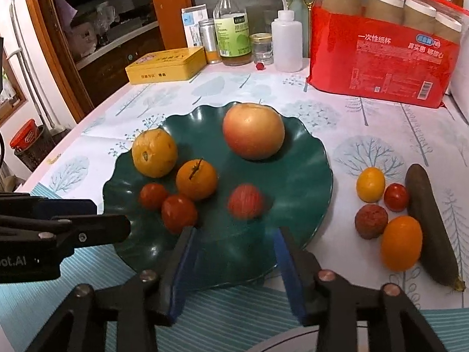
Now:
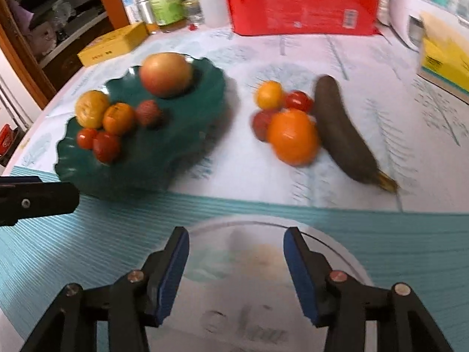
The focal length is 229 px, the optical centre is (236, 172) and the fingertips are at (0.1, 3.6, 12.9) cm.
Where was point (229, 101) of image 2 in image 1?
[330, 184]
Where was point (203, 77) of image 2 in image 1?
[293, 141]
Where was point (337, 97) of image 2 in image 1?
[432, 196]
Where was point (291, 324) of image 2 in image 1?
out of view
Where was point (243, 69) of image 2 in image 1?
[332, 138]
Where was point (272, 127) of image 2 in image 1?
[389, 234]
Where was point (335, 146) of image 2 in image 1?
[427, 250]
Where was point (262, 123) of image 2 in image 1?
[371, 222]
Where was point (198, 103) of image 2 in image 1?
[293, 177]
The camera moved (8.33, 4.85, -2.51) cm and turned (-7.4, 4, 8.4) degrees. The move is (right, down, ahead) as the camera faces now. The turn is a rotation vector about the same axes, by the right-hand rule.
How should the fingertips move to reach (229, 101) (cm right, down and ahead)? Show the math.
In image 1: (330, 184)
Lens distortion: small
With the camera's turn undone = (330, 184) rotated by (7.4, -4, -8.4) degrees = (311, 142)
Shift in x = 311 − 229 = 82 px
Pixels from centre = 311 − 236 = 75 px
Depth = (focal length × move right − pixels from centre × move ahead) ÷ shift = (229 × 8.33 − 75 × (-2.51)) ÷ 82 = (1907.57 − (-188.25)) ÷ 82 = 2095.82 ÷ 82 = 25.6 cm
Right of the camera ≈ -0.8 cm
Down from the camera ≈ -8.3 cm
Offset = (right, down, depth) − fingertips = (-0.8, -8.3, 25.6) − (0.1, 3.6, 12.9) = (-0.9, -11.9, 12.7) cm
Between the fingers? no
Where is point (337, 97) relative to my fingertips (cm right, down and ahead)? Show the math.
In image 1: (432, 196)
Lens distortion: too large to triangulate
Depth ≈ 20.2 cm
Right of the camera ≈ 10.1 cm
Down from the camera ≈ -7.4 cm
Offset = (right, down, depth) − fingertips = (10.1, -7.4, 20.2) − (0.1, 3.6, 12.9) = (10.0, -11.0, 7.3) cm
Between the fingers? no
